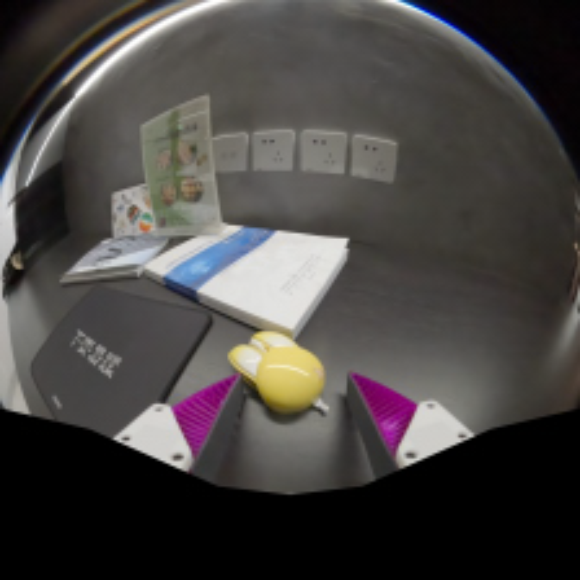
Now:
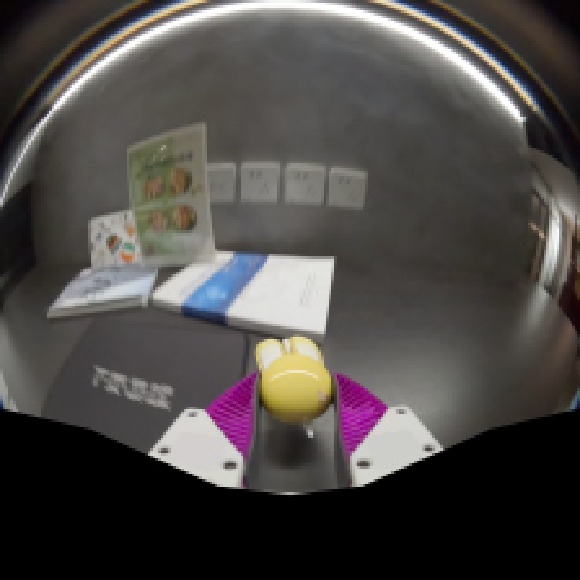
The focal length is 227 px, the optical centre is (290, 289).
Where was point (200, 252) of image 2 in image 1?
[207, 224]
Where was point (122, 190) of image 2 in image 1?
[143, 164]
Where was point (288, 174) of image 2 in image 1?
[304, 139]
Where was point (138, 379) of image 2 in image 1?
[102, 345]
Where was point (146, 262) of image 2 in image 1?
[159, 233]
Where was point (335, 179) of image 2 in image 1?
[359, 146]
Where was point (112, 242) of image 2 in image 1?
[132, 213]
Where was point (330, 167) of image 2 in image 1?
[353, 133]
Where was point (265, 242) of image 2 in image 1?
[280, 216]
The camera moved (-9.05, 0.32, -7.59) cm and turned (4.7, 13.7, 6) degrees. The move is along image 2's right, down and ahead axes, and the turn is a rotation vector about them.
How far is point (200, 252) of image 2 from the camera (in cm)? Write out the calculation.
In image 1: (207, 224)
Lens distortion: too large to triangulate
Depth by eye ≈ 47.8 cm
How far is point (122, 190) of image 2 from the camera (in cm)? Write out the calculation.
In image 1: (143, 164)
Lens distortion: too large to triangulate
Depth by eye ≈ 45.4 cm
